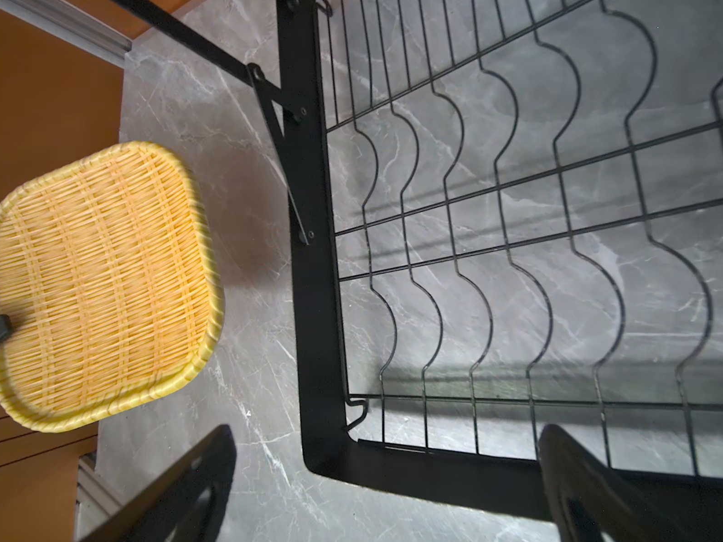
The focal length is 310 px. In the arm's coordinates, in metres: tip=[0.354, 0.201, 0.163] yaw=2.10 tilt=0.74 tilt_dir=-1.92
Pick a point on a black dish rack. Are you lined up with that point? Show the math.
Black dish rack: pixel (720, 506)
Spot straight below the gripper: (483, 357)
Offset right in the image ≈ 0.106 m
Offset up in the image ≈ -0.045 m
Image right, in the arm's axes = (cos(yaw), sin(yaw)) = (cos(2.10), sin(2.10)) = (-0.505, 0.863)
Image up, in the arm's axes = (-sin(yaw), cos(yaw)) = (-0.863, -0.505)
Move = offset right × image right + offset up × image up = 0.106 × (-0.505, 0.863) + (-0.045) × (-0.863, -0.505) = (-0.015, 0.114) m
Target = tip + move = (0.354, 0.201) + (-0.015, 0.114) = (0.339, 0.315) m
Distance to move = √((-0.015)² + 0.114²) = 0.115 m
Lined up (within 0.02 m)? 0.115 ≥ 0.02, so no
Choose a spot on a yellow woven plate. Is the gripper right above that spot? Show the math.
Yellow woven plate: pixel (100, 272)
Spot straight below the gripper: (483, 357)
Offset right in the image ≈ -0.297 m
Offset up in the image ≈ 0.058 m
Image right, in the arm's axes = (cos(yaw), sin(yaw)) = (cos(2.10), sin(2.10)) = (-0.505, 0.863)
Image up, in the arm's axes = (-sin(yaw), cos(yaw)) = (-0.863, -0.505)
Move = offset right × image right + offset up × image up = -0.297 × (-0.505, 0.863) + 0.058 × (-0.863, -0.505) = (0.100, -0.286) m
Target = tip + move = (0.354, 0.201) + (0.100, -0.286) = (0.454, -0.085) m
Distance to move = √(0.100² + (-0.286)²) = 0.303 m
Lined up (within 0.02 m)? 0.303 ≥ 0.02, so no
